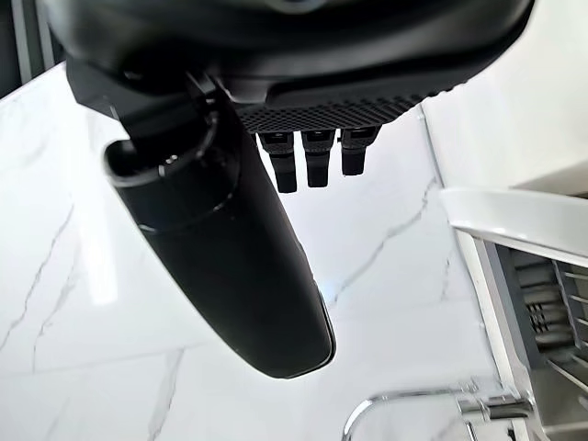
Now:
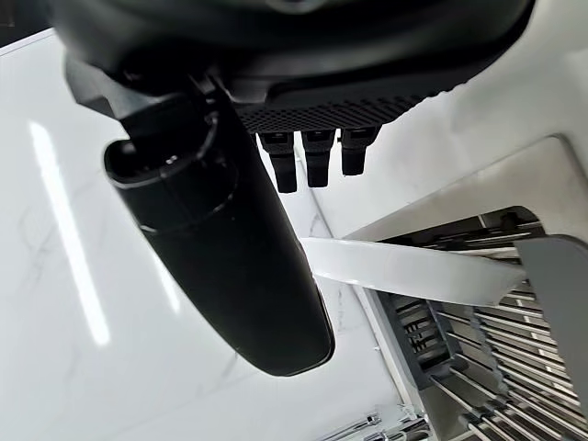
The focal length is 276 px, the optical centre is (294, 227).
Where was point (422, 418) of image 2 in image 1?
[524, 399]
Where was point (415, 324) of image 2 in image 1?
[539, 305]
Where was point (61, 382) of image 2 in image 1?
hidden
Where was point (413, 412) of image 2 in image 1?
[516, 390]
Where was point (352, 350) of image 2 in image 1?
[452, 321]
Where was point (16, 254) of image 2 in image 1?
hidden
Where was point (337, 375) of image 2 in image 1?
[432, 341]
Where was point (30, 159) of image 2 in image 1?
hidden
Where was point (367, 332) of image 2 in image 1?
[473, 307]
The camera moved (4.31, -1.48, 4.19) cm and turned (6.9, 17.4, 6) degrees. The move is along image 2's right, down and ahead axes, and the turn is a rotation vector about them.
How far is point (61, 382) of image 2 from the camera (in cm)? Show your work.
Match in image 1: hidden, so can't triangulate
Estimated depth ≈ 54.8 cm
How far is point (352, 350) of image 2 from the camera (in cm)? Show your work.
Match in image 1: (452, 321)
Lens distortion: small
Corrected for the turn = (452, 321) rotated by (-6.9, -17.4, -6) degrees = (368, 334)
Parallax in x = 368 − 352 = 16 px
Pixels from centre = 368 − 294 = 74 px
Depth = (focal length × move right − pixels from centre × move ahead) ÷ parallax = (276 × 4.31 − 74 × 4.19) ÷ 16 = (1189.56 − 310.06) ÷ 16 = 879.5 ÷ 16 = 55.0 cm
